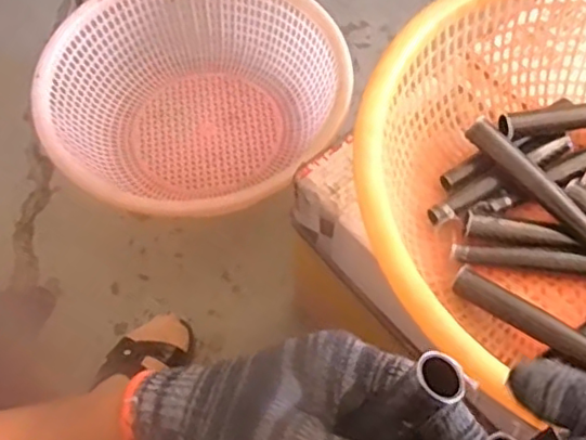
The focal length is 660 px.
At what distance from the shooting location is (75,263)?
2.900 feet

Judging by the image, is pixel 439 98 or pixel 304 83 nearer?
pixel 439 98

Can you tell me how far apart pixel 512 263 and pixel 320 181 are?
181mm

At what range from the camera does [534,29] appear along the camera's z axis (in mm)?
577

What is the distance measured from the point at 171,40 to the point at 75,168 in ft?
1.016

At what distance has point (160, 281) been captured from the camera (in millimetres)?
869

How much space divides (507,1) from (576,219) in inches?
7.54

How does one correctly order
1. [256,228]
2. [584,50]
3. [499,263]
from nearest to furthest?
1. [499,263]
2. [584,50]
3. [256,228]

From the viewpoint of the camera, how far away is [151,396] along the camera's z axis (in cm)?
27.0

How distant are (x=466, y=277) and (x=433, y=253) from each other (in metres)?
0.039

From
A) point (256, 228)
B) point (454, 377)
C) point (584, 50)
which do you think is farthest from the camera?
point (256, 228)

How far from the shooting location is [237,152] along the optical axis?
96.8 centimetres

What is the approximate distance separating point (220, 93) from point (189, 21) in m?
0.119

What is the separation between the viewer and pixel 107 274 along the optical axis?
86.9 cm

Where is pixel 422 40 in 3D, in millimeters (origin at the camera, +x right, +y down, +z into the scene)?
(102, -141, 511)

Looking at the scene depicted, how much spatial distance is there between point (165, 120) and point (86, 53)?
140 millimetres

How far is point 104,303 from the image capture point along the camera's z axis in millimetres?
854

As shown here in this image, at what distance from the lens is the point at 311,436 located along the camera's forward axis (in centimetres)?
23.8

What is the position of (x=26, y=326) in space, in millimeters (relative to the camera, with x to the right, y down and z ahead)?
(-334, 134, 847)

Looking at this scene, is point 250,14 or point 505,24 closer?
point 505,24

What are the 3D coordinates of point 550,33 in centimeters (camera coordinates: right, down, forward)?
(23.3, -16.9, 58.2)

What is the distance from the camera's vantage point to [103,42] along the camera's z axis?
954mm

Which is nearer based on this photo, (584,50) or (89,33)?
(584,50)
